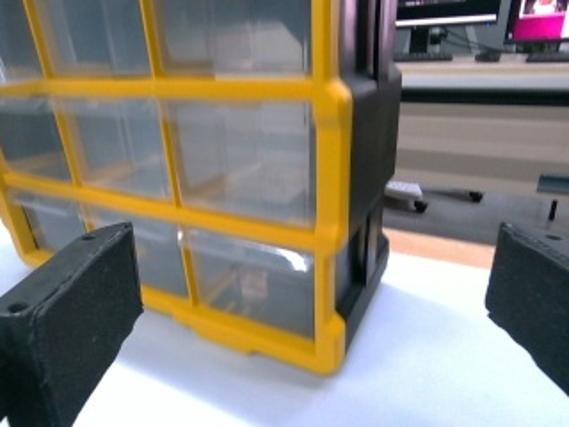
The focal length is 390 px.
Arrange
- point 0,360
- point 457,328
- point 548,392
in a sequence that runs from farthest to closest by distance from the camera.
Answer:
point 457,328 → point 548,392 → point 0,360

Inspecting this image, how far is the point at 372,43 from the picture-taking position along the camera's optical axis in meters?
0.251

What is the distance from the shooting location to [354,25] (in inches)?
8.73

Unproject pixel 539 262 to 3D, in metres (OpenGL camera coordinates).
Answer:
(0.052, -0.010, -0.079)

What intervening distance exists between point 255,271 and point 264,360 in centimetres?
7.6

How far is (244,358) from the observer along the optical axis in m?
0.311

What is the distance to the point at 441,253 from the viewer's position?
0.479 meters

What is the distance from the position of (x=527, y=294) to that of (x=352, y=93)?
16.2cm

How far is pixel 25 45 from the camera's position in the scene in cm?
29.7

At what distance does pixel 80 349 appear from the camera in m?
0.071

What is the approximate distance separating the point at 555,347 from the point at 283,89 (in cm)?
17.7

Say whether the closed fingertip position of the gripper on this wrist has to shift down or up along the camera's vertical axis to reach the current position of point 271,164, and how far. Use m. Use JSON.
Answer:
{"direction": "up", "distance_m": 0.037}

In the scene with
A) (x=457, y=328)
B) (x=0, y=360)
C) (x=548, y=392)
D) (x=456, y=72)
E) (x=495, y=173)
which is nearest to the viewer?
(x=0, y=360)

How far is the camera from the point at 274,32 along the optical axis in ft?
0.706

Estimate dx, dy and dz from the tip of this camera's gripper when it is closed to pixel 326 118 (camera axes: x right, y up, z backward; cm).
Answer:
(1.5, 5.8, -9.7)

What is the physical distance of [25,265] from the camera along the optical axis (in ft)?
1.512

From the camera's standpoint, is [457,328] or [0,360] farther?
[457,328]

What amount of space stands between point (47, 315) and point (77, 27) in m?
0.288

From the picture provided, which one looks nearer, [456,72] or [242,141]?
[242,141]

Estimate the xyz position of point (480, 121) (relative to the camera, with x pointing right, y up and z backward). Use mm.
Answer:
(677, 316, -1337)

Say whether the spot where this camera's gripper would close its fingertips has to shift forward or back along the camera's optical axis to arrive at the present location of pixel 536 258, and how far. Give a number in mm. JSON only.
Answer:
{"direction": "back", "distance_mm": 32}

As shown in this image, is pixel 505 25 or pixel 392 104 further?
pixel 505 25

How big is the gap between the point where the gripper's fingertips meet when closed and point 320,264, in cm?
13.5

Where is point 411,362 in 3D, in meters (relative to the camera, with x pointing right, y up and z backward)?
(0.099, -0.115, -0.301)

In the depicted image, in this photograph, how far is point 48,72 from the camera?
0.307 metres

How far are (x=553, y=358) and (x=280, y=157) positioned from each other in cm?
18.4
